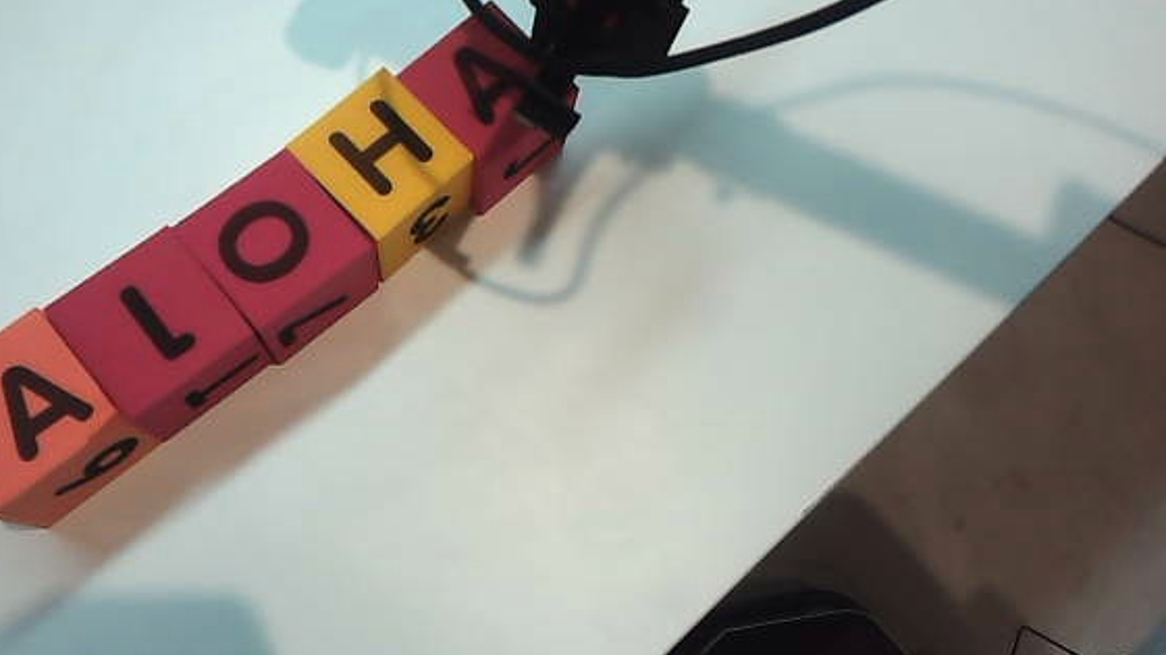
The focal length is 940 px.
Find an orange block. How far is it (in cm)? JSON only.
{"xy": [17, 418], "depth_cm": 30.4}
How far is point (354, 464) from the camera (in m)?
0.367
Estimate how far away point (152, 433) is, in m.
0.336
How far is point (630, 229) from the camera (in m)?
0.403
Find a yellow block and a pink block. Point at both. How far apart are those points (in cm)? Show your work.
Yellow block: at (383, 154), depth ≈ 33.0 cm
Pink block: at (277, 242), depth ≈ 31.8 cm
Gap across the image ≈ 4.6 cm
Depth gap = 33.0 − 31.8 = 1.2 cm
Straight-line distance = √(gap across the image² + depth gap²) = √(4.6² + 1.2²) = 4.8 cm
